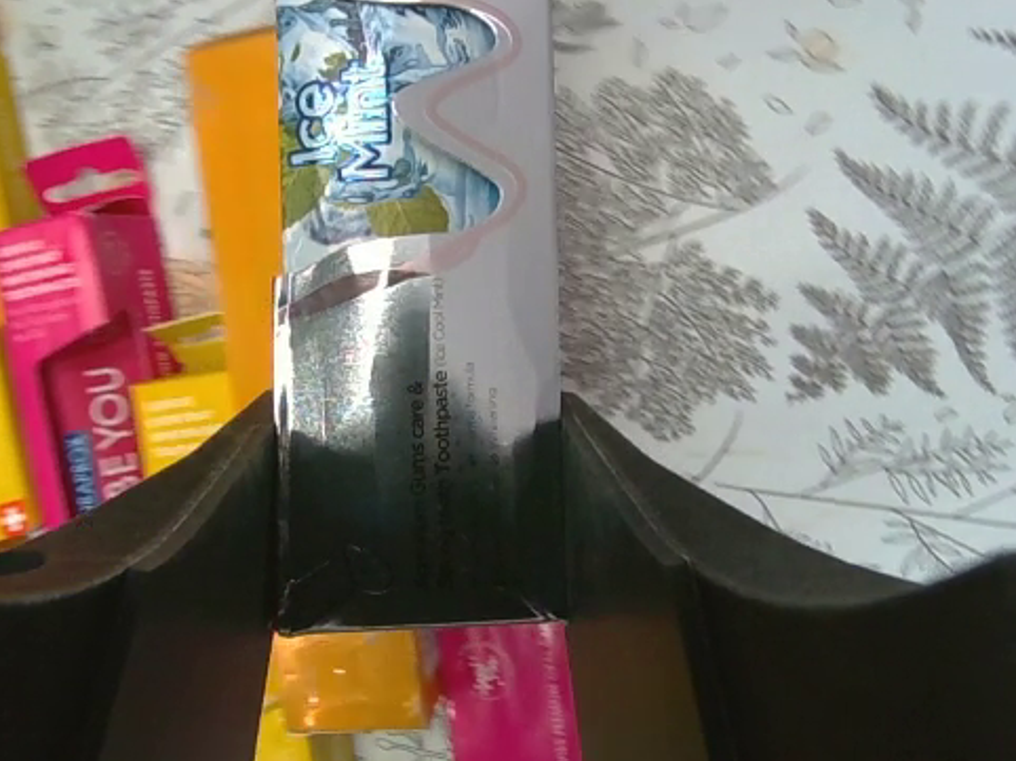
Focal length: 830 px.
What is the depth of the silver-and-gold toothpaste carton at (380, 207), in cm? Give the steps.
Real size ≈ 4.2 cm
Edges: (282, 210), (552, 204)
Apparent size = sqrt((552 - 282)^2 + (210 - 204)^2) = 270 px
Depth = focal length * real size / apparent size = 830 * 4.2 / 270 = 12.9 cm
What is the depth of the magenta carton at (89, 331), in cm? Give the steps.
Real size ≈ 4.8 cm
Edges: (7, 345), (171, 318)
Apparent size = sqrt((171 - 7)^2 + (345 - 318)^2) = 166 px
Depth = focal length * real size / apparent size = 830 * 4.8 / 166 = 24.0 cm
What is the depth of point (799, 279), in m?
0.234
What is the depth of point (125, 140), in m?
0.266
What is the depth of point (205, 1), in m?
0.267
